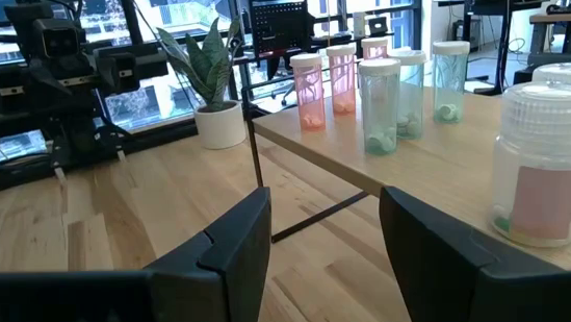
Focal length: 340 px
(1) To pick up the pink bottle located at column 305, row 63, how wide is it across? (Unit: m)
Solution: 0.022 m
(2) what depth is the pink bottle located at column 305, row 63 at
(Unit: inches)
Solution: 10.6 in
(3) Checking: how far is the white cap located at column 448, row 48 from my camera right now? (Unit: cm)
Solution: 24.9 cm
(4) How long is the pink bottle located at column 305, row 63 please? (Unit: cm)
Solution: 6.4 cm
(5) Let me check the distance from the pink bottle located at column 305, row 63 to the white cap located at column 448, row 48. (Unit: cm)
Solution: 10.8 cm
